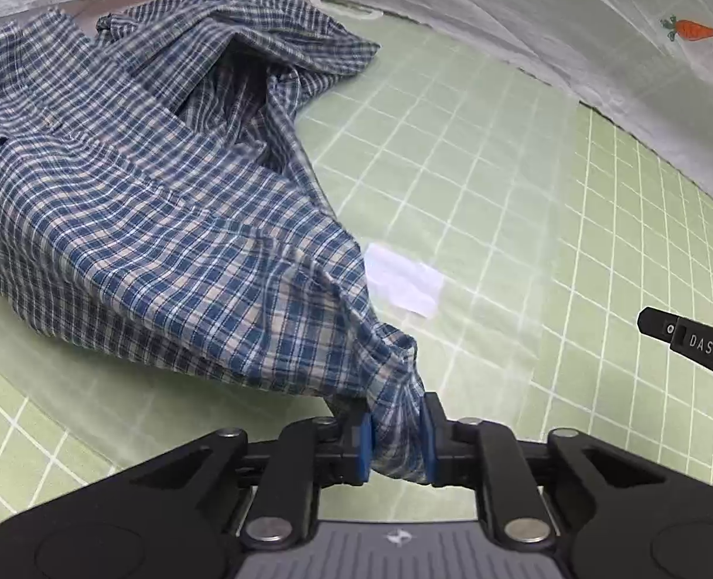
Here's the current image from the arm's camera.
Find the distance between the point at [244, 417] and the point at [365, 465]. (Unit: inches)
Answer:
6.3
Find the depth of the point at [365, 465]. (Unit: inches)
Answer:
3.8
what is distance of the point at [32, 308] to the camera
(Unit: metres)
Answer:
0.199
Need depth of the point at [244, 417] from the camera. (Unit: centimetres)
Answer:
23.8
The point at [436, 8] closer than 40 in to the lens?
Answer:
Yep
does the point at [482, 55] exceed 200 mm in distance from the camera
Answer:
Yep
